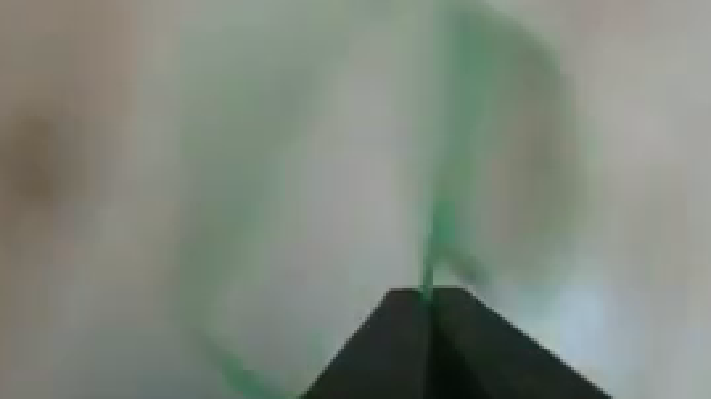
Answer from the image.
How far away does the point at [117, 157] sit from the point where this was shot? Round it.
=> 0.18 metres
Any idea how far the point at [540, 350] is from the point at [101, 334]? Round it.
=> 0.12 metres
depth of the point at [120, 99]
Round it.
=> 0.18 metres
